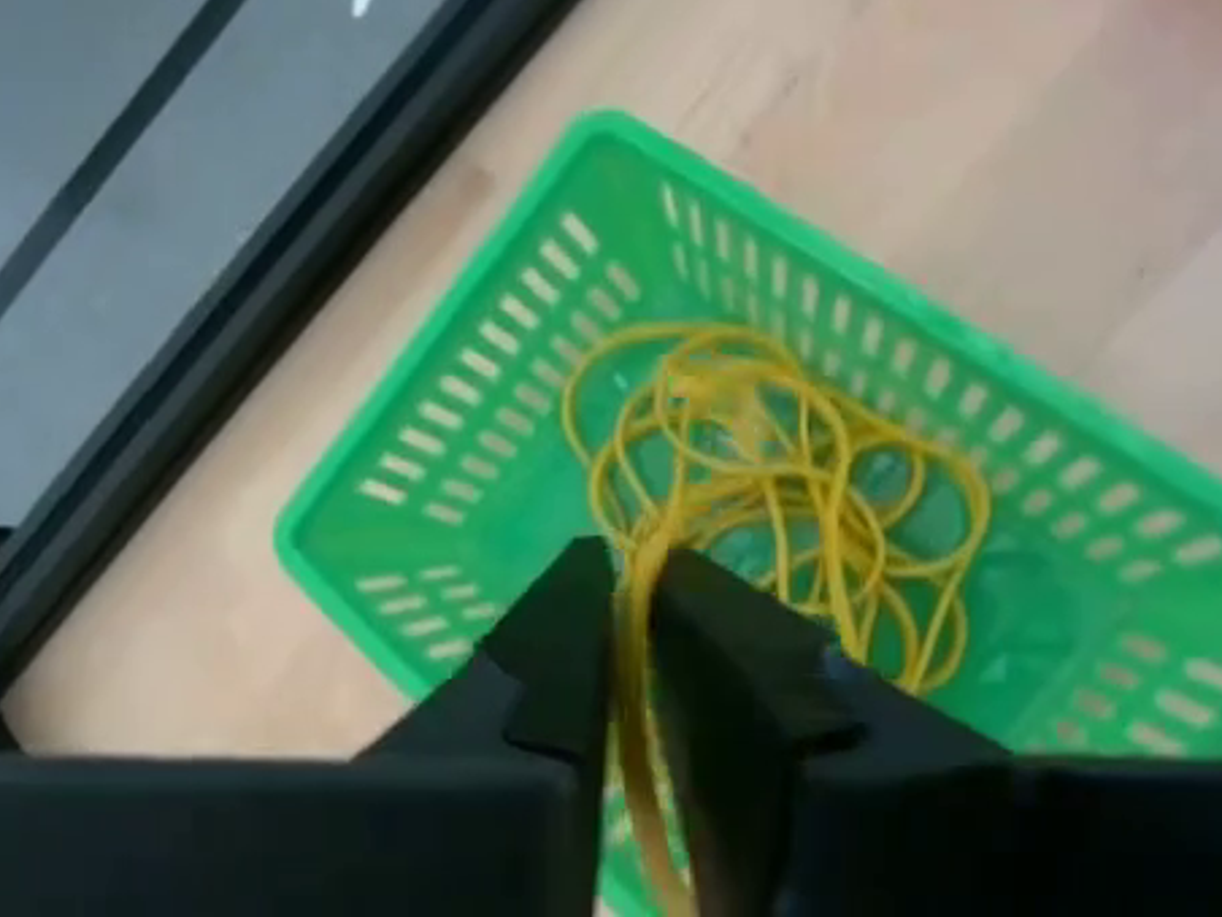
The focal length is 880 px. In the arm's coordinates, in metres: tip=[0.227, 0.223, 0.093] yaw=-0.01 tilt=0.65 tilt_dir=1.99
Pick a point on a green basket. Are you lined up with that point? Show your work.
Green basket: at (1177, 628)
Where the gripper would land if it went straight down: (722, 616)
Offset right in the picture ≈ 0.082 m
Offset up in the picture ≈ -0.005 m
Picture right, in the arm's axes = (cos(yaw), sin(yaw)) = (cos(-0.01), sin(-0.01)) = (1.000, -0.010)
Picture up, in the arm's axes = (-sin(yaw), cos(yaw)) = (0.010, 1.000)
Move = offset right * picture right + offset up * picture up = 0.082 * (1.000, -0.010) + (-0.005) * (0.010, 1.000) = (0.082, -0.006) m
Target = tip + move = (0.227, 0.223) + (0.082, -0.006) = (0.309, 0.217) m
Length of the move = sqrt(0.082^2 + (-0.006)^2) = 0.082 m
Lined up (within 0.02 m)? 0.082 >= 0.02, so no
